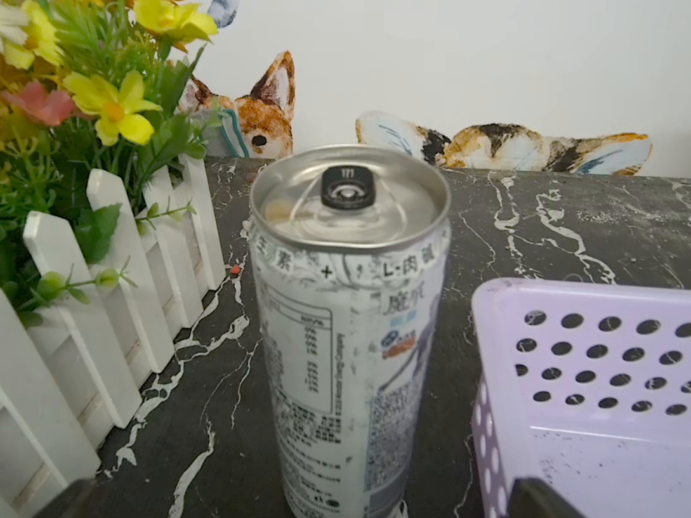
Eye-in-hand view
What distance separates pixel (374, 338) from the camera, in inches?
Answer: 4.3 in
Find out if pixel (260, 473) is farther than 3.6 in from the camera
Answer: Yes
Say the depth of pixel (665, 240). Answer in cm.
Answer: 35.9 cm
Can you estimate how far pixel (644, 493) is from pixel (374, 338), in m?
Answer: 0.174 m
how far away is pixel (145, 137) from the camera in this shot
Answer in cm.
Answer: 16.0 cm
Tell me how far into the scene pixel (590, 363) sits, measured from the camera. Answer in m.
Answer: 0.201 m
